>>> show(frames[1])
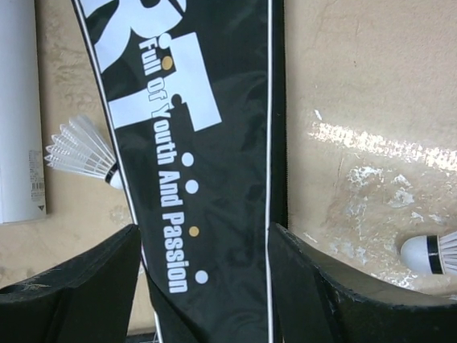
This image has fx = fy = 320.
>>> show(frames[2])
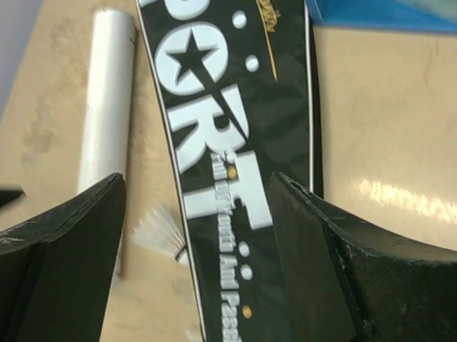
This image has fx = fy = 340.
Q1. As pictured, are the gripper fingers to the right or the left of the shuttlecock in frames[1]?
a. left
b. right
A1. a

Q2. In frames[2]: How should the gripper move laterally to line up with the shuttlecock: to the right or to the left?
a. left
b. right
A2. a

